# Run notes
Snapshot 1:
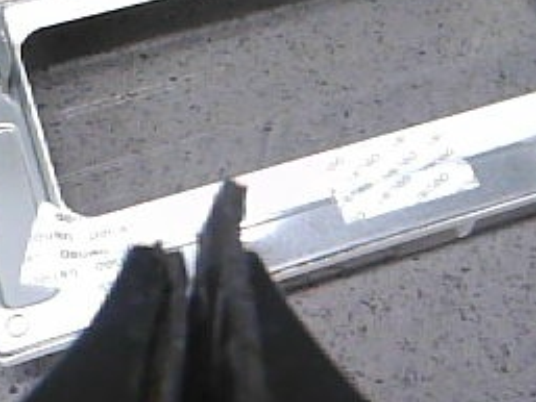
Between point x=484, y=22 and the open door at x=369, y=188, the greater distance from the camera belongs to point x=484, y=22.
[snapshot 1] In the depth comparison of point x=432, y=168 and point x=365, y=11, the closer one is point x=432, y=168.
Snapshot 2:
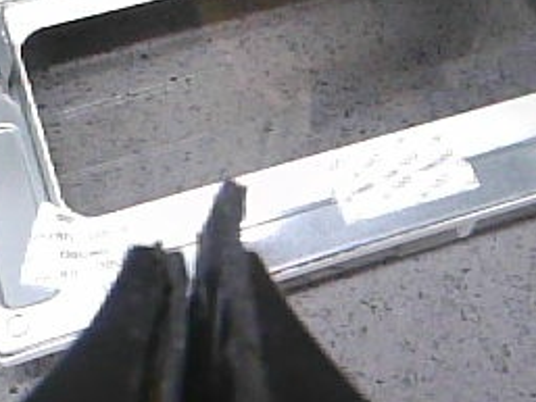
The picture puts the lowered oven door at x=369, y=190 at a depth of 35.8 centimetres.
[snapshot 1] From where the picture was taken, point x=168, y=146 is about 40.8 centimetres away.
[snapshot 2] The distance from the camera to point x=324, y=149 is 41.0 centimetres.
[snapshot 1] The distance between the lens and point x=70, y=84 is 42.2 centimetres.
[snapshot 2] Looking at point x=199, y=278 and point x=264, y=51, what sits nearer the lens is point x=199, y=278.
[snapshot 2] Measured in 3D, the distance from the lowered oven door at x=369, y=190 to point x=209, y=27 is 12.4 centimetres.
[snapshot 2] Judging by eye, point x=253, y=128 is 41.4 centimetres from the camera.
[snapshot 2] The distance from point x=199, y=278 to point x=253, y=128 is 28.2 centimetres.
